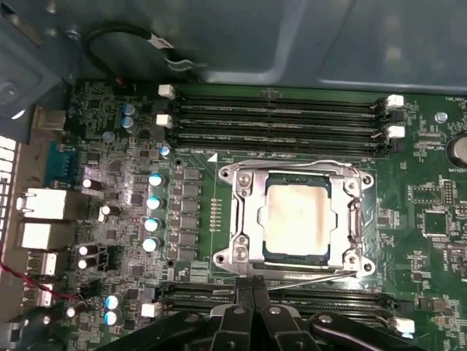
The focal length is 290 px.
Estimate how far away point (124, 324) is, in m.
0.18
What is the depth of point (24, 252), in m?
0.17
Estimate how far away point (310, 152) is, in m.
0.19
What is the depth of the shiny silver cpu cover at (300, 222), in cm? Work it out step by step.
Real size ~ 8.5 cm
Edge pixels: (230, 222), (363, 222)
Size in the image = 363 - 230 = 133 px
Depth = focal length * real size / size in the image = 290 * 8.5 / 133 = 18.5 cm
